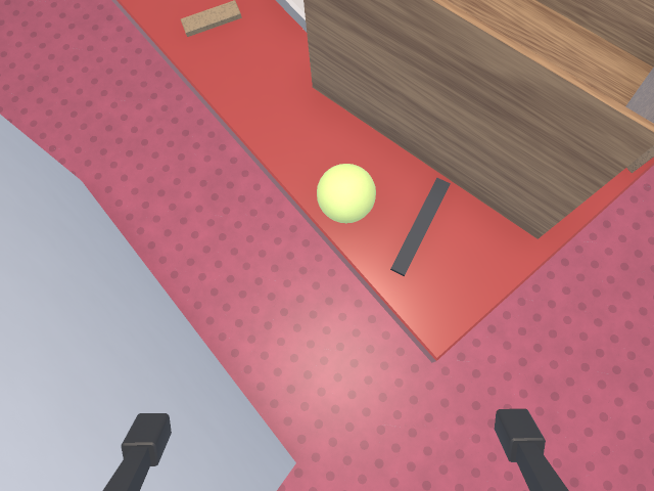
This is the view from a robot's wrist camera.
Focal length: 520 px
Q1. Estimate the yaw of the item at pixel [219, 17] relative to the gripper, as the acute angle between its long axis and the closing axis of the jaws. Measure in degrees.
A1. 21°

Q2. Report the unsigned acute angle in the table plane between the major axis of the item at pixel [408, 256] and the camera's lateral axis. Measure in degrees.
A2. 62°

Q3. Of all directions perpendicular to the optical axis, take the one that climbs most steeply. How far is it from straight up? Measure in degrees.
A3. 74°

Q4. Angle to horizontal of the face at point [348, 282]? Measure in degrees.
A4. 0°

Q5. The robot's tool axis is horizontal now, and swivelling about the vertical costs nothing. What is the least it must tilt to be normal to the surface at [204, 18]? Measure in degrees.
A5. 89°

